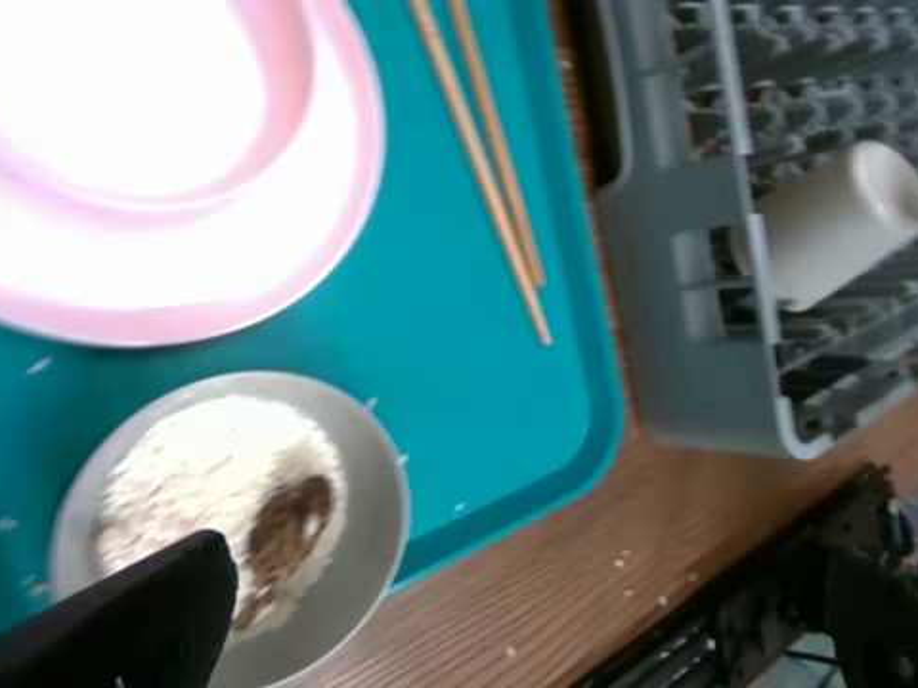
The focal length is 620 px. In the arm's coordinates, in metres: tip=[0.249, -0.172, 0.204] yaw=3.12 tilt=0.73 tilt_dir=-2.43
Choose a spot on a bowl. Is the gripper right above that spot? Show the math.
Bowl: at (316, 639)
Spot straight below the gripper: (264, 423)
Offset right in the image ≈ 0.016 m
Offset up in the image ≈ -0.086 m
Image right, in the arm's axes = (cos(yaw), sin(yaw)) = (cos(3.12), sin(3.12)) = (-1.000, 0.022)
Image up, in the arm's axes = (-sin(yaw), cos(yaw)) = (-0.022, -1.000)
Move = offset right × image right + offset up × image up = 0.016 × (-1.000, 0.022) + (-0.086) × (-0.022, -1.000) = (-0.014, 0.086) m
New position = tip + move = (0.249, -0.172) + (-0.014, 0.086) = (0.235, -0.086) m
Distance to move = √((-0.014)² + 0.086²) = 0.087 m
Lined up (within 0.02 m)? 0.087 ≥ 0.02, so no
